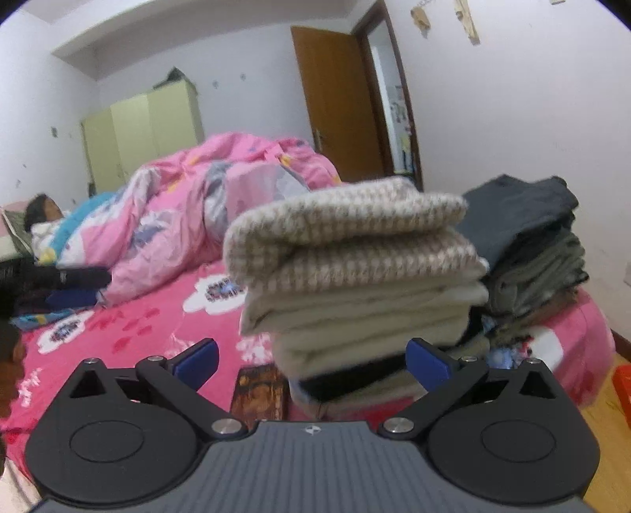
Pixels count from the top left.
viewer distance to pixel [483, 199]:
40 centimeters
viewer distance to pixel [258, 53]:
215 centimeters
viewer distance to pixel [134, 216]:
86 centimeters
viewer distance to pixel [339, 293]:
25 centimeters
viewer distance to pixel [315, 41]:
200 centimeters
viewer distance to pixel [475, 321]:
29 centimeters
